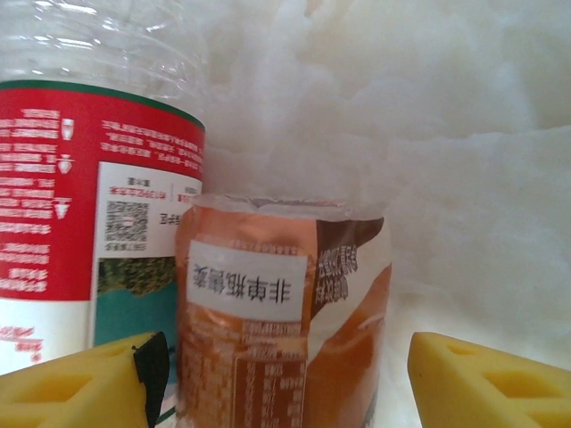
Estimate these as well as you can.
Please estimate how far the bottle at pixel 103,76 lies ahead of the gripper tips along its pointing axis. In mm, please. 32
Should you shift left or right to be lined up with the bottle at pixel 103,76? left
